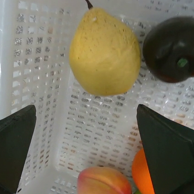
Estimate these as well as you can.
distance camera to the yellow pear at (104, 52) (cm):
15.9
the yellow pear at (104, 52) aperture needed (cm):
7.2
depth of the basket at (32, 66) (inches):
7.4
